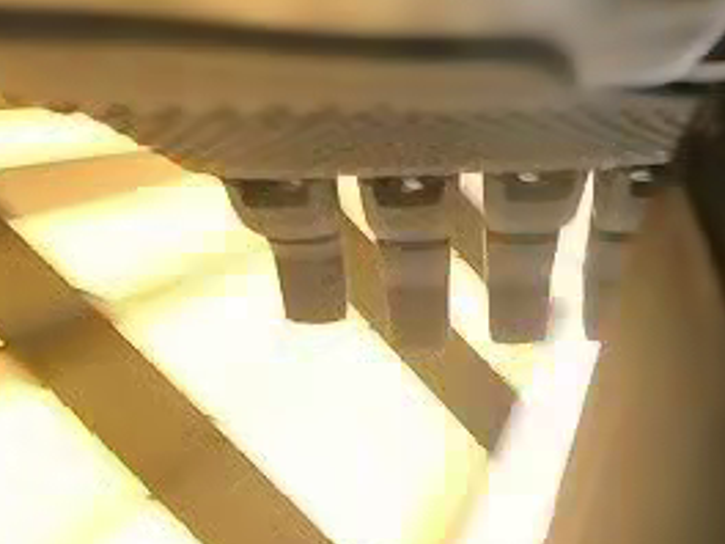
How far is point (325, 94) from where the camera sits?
0.212 ft

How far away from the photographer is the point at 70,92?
0.219 feet

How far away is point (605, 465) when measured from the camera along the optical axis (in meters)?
0.068

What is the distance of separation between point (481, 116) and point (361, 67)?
0.012 meters

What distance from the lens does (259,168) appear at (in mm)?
93

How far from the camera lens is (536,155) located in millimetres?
77

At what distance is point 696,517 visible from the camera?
0.057 m

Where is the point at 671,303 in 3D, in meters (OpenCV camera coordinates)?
(0.022, 0.002, 0.059)

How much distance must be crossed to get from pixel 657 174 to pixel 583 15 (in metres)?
0.026

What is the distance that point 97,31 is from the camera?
0.060 m

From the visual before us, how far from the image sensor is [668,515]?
0.060 meters

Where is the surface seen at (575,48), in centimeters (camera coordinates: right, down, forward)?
(1.4, -1.4, 5.6)

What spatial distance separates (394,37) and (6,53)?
0.086ft

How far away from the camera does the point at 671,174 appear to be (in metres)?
0.062

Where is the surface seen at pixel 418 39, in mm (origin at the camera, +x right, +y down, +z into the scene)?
(4, -15, 57)
